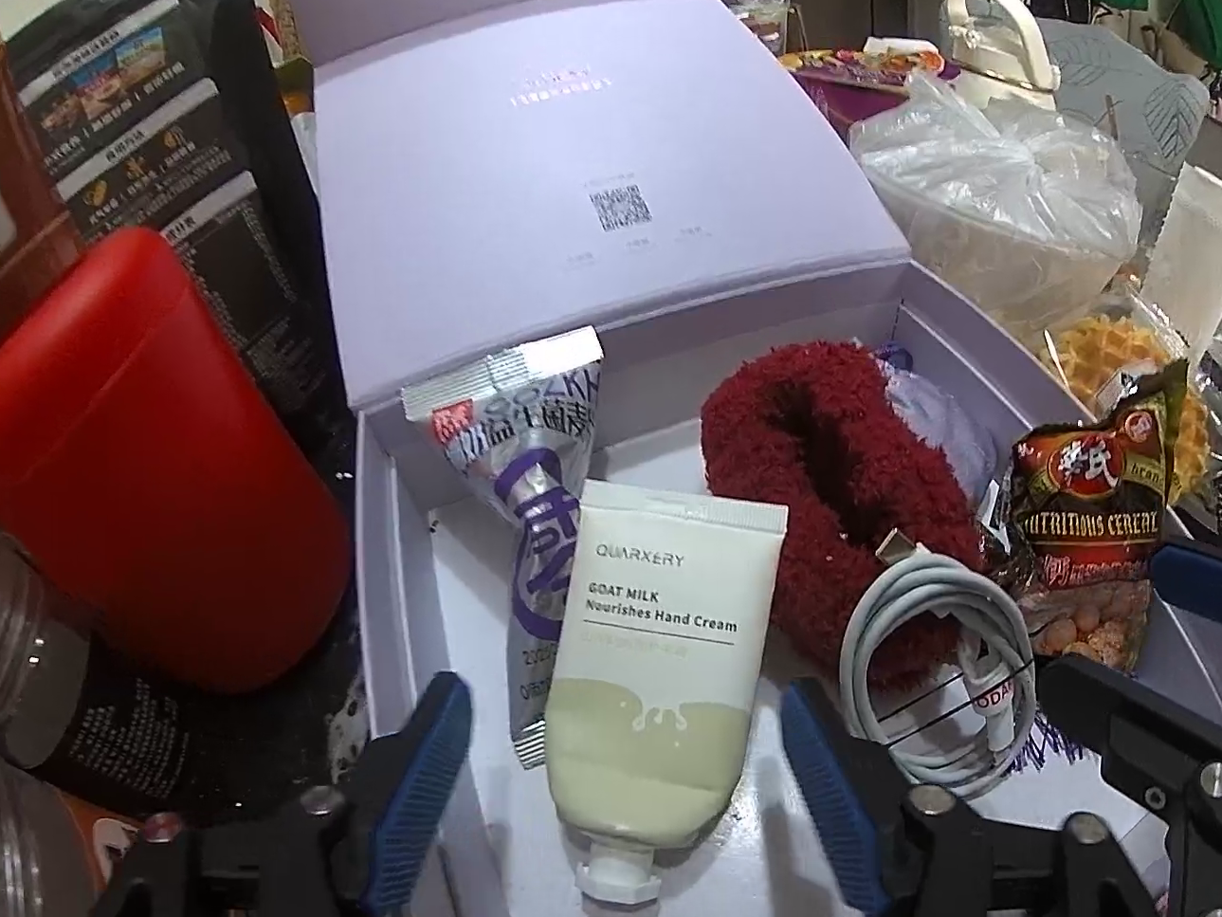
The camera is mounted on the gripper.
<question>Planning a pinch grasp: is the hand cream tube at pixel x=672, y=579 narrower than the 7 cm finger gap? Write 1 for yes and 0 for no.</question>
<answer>1</answer>
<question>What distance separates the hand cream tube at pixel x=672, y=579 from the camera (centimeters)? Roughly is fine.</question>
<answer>14</answer>
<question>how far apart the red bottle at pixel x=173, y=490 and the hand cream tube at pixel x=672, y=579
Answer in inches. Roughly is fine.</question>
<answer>5</answer>
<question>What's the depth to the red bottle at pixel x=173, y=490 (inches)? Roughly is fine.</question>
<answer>5</answer>
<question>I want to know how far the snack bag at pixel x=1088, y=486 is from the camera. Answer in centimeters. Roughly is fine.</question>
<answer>11</answer>
